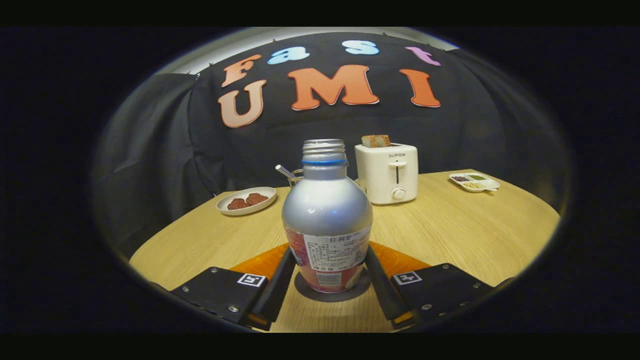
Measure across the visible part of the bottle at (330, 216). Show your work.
True span ≈ 6.0 cm
Edges: (282, 216), (372, 216)
Span in the image = 372 − 282 = 90 px
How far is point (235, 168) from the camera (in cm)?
92.7
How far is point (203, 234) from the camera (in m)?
0.353
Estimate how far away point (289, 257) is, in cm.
11.8
